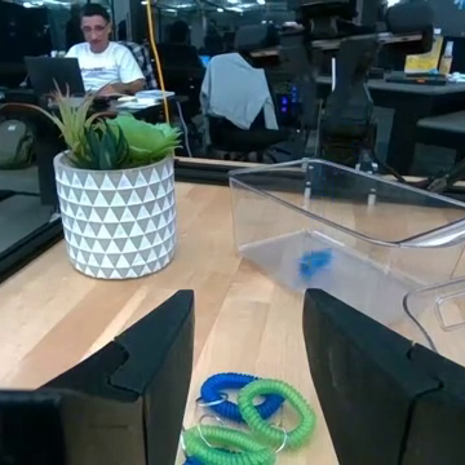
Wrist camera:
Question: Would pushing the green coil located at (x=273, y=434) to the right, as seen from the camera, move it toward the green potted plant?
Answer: no

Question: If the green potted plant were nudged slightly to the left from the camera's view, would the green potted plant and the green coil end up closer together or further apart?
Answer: further apart

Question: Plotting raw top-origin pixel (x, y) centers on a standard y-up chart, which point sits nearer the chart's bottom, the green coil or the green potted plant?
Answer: the green potted plant

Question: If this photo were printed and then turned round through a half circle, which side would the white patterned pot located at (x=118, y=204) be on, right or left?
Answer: right

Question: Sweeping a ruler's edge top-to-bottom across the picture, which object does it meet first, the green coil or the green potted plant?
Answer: the green potted plant

